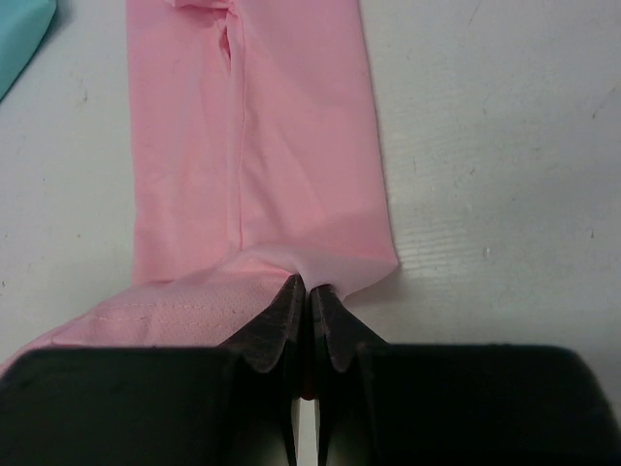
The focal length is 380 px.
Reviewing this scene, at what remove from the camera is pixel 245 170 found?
287 millimetres

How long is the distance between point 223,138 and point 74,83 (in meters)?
0.224

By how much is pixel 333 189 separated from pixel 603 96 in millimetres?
163

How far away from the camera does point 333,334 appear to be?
3.40 inches

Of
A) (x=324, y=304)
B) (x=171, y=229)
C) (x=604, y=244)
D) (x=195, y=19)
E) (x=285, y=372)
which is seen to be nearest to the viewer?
(x=285, y=372)

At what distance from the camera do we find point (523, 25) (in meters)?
0.236

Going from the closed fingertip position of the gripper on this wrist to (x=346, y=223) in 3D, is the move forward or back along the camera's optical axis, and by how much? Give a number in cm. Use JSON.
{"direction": "forward", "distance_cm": 9.7}

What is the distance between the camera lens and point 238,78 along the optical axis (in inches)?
12.07

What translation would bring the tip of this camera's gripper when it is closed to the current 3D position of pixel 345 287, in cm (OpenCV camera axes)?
(2.3, 1.1, 5.6)

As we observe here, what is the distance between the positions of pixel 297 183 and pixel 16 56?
393 mm

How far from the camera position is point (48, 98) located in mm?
418

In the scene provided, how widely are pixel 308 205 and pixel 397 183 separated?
0.061 metres

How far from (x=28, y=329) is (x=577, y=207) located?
46.1cm

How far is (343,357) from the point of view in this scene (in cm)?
7.2

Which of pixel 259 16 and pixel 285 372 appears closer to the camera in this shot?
pixel 285 372

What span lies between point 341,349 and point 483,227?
0.586 ft

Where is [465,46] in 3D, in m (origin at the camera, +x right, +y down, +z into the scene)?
(0.103, -0.122, 0.248)

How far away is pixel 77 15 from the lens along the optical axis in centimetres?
42.4

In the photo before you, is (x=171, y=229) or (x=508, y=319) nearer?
(x=508, y=319)

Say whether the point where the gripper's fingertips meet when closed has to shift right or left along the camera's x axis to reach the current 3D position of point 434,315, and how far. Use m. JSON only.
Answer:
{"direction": "right", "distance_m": 0.078}

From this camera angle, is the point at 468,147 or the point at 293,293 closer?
the point at 293,293

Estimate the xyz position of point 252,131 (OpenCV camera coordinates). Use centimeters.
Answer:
(-4.3, -7.7, 29.3)

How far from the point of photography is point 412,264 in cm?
23.7

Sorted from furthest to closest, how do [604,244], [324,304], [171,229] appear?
[171,229] > [604,244] > [324,304]

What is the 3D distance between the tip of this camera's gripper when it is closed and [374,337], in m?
0.065

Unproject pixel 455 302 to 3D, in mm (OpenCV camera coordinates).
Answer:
(86, 41, 223)

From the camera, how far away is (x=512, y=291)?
213 mm
